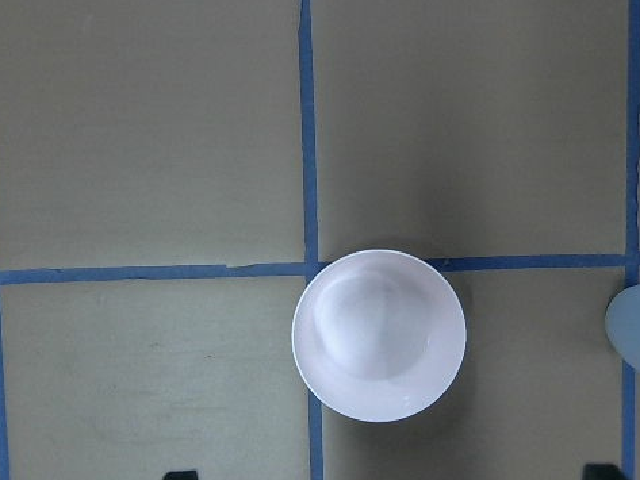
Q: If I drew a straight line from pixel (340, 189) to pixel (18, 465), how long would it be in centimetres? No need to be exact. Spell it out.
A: Thirty-three centimetres.
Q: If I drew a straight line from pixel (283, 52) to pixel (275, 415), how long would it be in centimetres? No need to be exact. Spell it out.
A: Twenty-seven centimetres.
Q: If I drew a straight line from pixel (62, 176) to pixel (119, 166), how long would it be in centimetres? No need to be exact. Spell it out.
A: Four centimetres.
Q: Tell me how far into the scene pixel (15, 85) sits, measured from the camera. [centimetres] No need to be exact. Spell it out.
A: Forty-seven centimetres.
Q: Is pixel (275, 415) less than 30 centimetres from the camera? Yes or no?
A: No.
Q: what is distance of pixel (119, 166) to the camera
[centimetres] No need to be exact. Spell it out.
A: Forty-seven centimetres.
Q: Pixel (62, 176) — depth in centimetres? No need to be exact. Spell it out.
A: Forty-seven centimetres.
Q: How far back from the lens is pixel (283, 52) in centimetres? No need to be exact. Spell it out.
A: Forty-seven centimetres.
